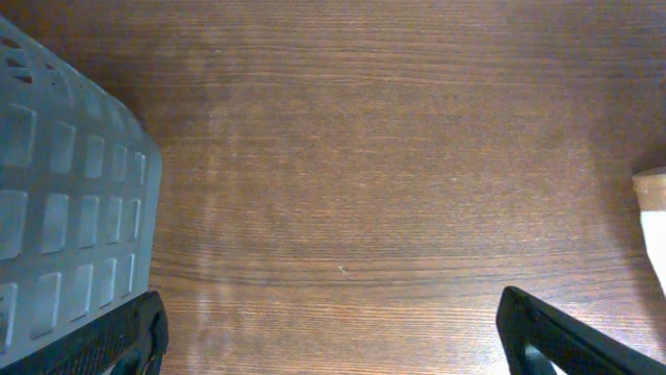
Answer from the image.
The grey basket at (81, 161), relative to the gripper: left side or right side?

left

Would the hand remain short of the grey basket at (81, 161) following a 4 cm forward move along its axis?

yep

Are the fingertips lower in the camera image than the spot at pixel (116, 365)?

nope

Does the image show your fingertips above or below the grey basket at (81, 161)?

below

